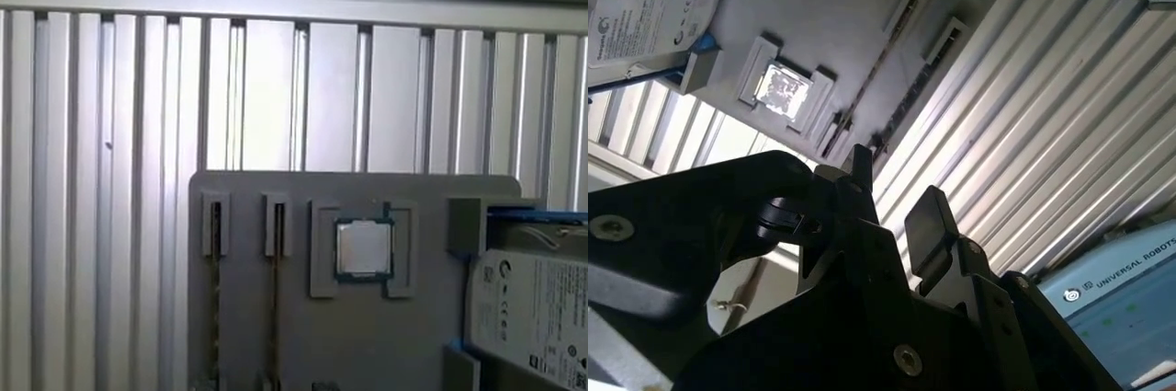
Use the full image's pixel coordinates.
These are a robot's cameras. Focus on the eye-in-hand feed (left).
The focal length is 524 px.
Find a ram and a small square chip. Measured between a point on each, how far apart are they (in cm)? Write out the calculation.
Ram: pixel (278, 309), depth ≈ 31.7 cm
Small square chip: pixel (365, 248), depth ≈ 30.9 cm
Difference across the image ≈ 6.3 cm
Depth difference = 31.7 - 30.9 = 0.8 cm
Distance = √(difference across the image² + depth difference²) = √(6.3² + 0.8²) = 6.4 cm
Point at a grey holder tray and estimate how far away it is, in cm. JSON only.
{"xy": [360, 349], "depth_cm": 32.4}
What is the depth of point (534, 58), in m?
0.325
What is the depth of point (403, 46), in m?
0.322
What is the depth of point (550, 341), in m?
0.244
